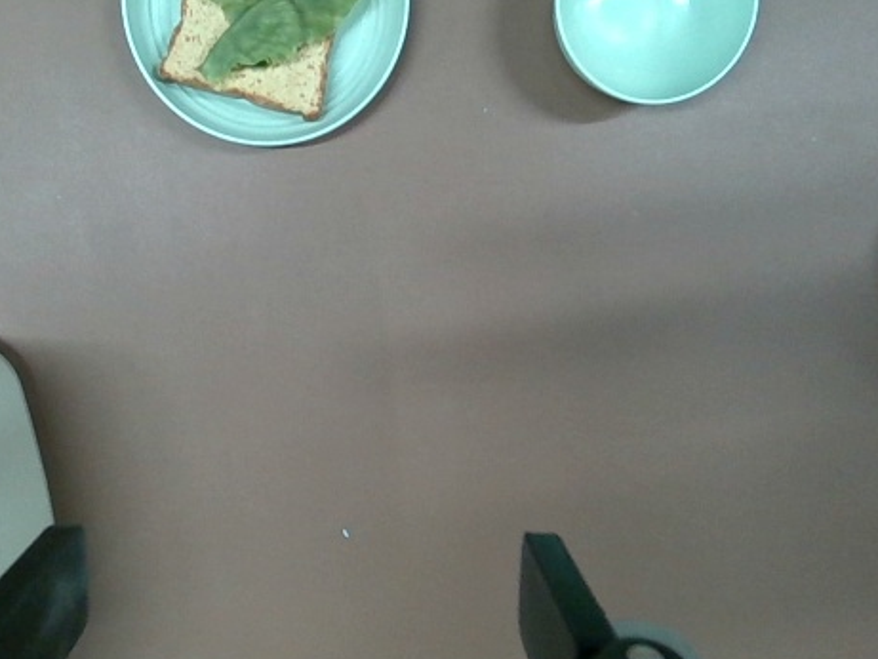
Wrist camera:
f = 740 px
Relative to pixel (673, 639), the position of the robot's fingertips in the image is higher.
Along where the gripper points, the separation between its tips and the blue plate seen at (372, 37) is 15.1 inches.
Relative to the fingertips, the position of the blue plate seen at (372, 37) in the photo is higher.
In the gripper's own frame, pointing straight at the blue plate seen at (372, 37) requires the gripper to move up.
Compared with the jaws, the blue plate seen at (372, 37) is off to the right.
